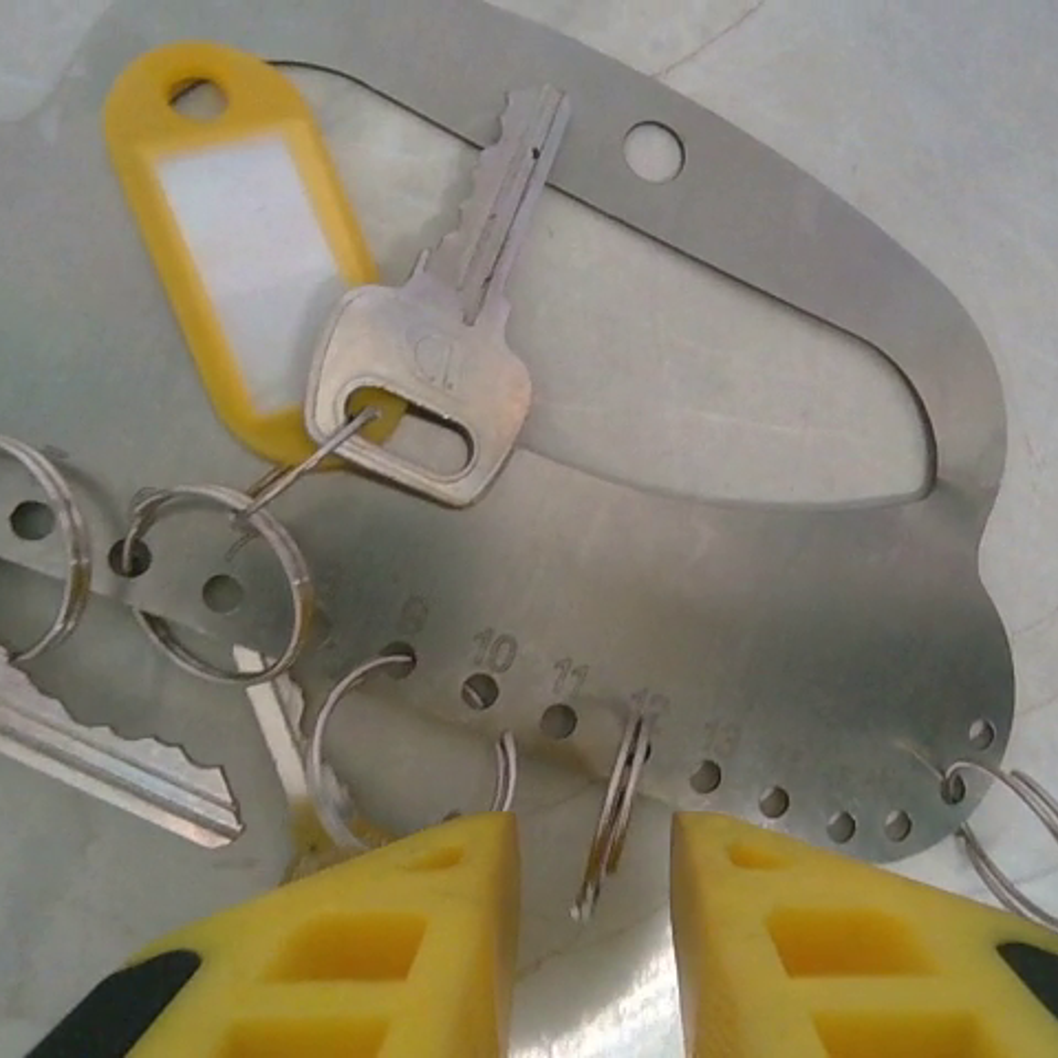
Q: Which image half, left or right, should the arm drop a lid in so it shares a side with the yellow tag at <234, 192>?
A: left
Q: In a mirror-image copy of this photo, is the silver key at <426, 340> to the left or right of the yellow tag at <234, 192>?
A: left
